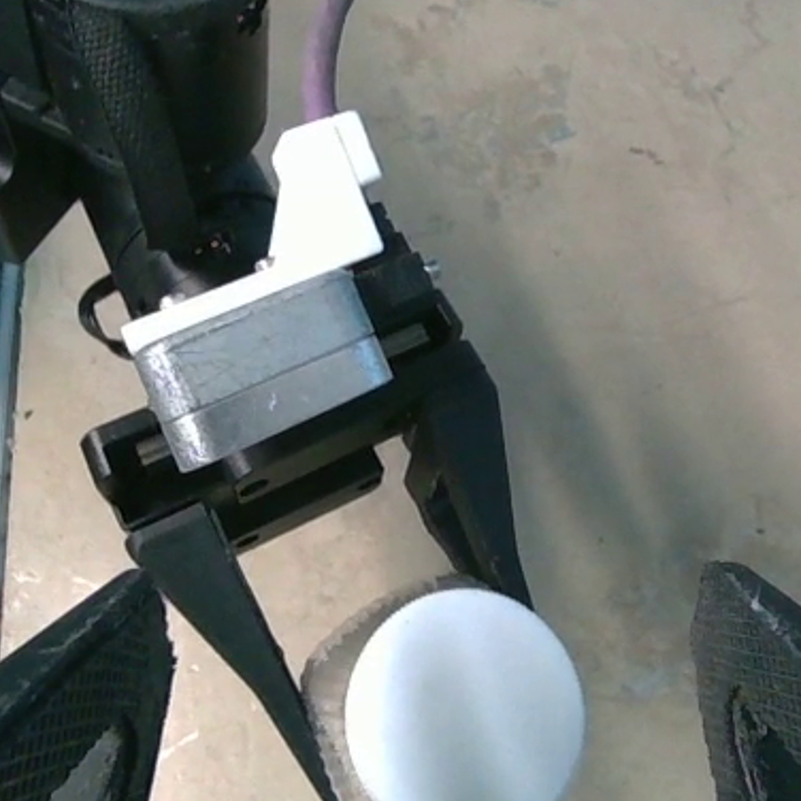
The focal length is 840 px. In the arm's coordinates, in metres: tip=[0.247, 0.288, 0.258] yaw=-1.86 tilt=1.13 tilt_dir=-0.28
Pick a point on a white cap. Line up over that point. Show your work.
White cap: pixel (463, 708)
Spot straight below the gripper: (441, 704)
Offset right in the image ≈ 0.003 m
Offset up in the image ≈ 0.000 m
Image right, in the arm's axes = (cos(yaw), sin(yaw)) = (cos(-1.86), sin(-1.86)) = (-0.285, -0.958)
Image up, in the arm's axes = (-sin(yaw), cos(yaw)) = (0.958, -0.285)
Move = offset right × image right + offset up × image up = 0.003 × (-0.285, -0.958) + 0.000 × (0.958, -0.285) = (-0.001, -0.003) m
Target = tip + move = (0.247, 0.288) + (-0.001, -0.003) = (0.246, 0.285) m
Distance to move = √((-0.001)² + (-0.003)²) = 0.003 m
Already lined up (within 0.02 m)? 0.003 < 0.02, so yes
